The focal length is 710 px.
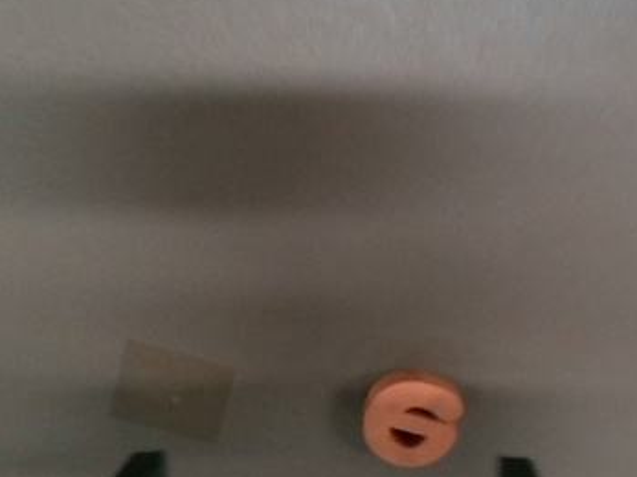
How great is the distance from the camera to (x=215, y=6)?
171mm

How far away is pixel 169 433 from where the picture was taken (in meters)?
0.20

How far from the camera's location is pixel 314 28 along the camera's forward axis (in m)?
0.17

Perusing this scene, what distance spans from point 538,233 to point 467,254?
0.02 m

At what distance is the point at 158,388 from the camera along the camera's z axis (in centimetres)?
19.8

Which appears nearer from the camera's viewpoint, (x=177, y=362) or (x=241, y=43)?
(x=241, y=43)

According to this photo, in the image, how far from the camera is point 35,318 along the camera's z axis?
0.638ft

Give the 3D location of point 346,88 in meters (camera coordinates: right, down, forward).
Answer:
(0.007, -0.037, 0.174)

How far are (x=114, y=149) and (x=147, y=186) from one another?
0.01 meters

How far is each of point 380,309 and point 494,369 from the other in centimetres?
3.6

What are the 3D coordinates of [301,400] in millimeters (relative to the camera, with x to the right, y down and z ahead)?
(-4, 44, 197)

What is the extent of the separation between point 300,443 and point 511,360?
63 mm

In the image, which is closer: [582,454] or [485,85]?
[485,85]

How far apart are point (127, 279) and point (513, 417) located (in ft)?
0.36

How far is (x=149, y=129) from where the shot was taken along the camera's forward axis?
0.18m

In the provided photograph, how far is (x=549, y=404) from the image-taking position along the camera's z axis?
19.3 centimetres

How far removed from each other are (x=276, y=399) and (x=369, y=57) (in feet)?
0.31

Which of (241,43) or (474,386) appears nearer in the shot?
(241,43)

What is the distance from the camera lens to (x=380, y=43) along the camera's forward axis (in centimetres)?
17.1

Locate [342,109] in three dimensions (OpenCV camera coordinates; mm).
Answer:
(6, -32, 175)

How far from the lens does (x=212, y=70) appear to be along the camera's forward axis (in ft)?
0.57
